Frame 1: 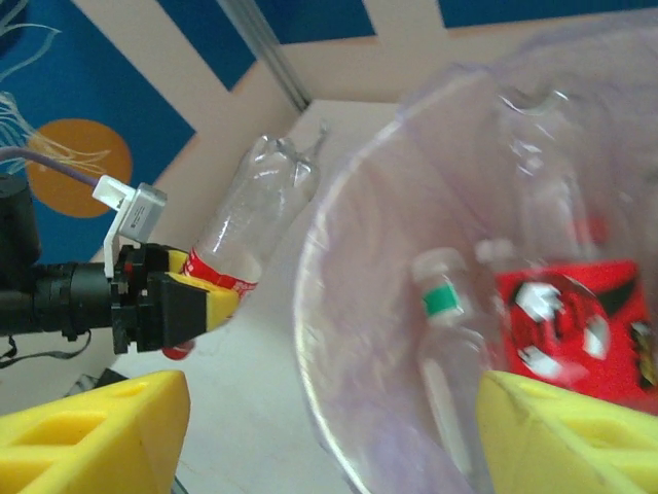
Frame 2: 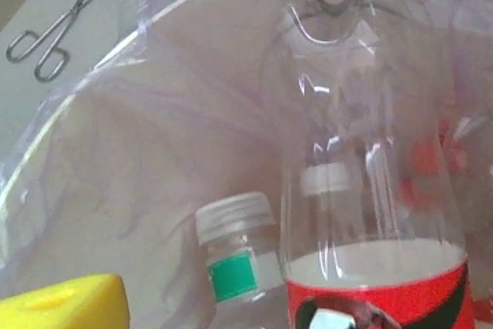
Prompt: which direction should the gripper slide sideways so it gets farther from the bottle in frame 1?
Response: left

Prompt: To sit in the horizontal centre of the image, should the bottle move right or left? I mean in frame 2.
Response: left

